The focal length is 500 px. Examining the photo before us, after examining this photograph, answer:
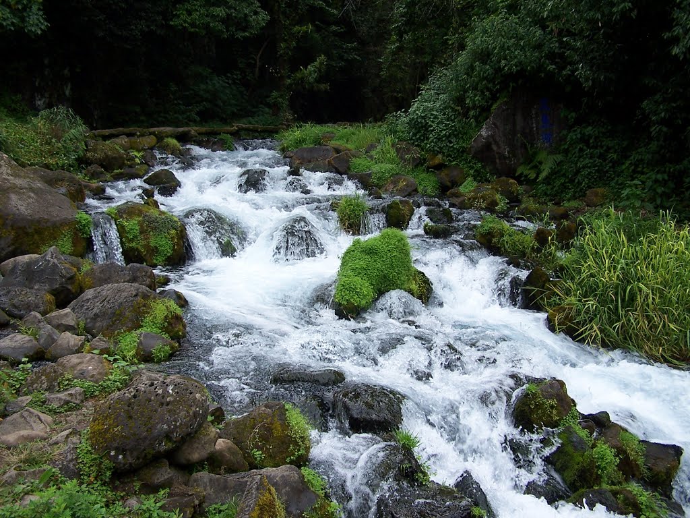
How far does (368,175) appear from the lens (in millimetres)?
13859

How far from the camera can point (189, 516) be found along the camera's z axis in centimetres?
329

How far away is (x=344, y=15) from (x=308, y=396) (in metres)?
25.6

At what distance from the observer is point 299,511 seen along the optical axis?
366 centimetres

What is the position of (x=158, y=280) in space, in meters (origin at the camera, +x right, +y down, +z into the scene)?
(-3.07, 0.35, 8.21)

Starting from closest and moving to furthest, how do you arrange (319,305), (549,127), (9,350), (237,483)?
(237,483) < (9,350) < (319,305) < (549,127)

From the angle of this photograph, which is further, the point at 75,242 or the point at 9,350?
the point at 75,242

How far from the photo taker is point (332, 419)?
5008 mm

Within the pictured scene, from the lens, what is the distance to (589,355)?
6699 millimetres

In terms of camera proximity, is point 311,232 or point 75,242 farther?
point 311,232

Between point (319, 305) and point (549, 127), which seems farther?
point (549, 127)

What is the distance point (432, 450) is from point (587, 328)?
340 centimetres

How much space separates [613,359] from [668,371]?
0.62 metres

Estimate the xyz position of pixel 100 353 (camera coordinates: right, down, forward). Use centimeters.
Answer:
(-259, 100, 528)

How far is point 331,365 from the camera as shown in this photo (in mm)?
6016

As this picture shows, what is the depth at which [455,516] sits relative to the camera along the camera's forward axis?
3.84 meters

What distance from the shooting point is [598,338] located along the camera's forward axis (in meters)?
6.80

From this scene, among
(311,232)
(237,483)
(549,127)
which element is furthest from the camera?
(549,127)

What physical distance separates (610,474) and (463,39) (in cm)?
1571

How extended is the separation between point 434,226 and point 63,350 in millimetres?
7311

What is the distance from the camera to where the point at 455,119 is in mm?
14453

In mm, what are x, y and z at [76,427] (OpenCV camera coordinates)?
(-2104, 1323, 3898)

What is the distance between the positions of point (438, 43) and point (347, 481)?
18197 mm
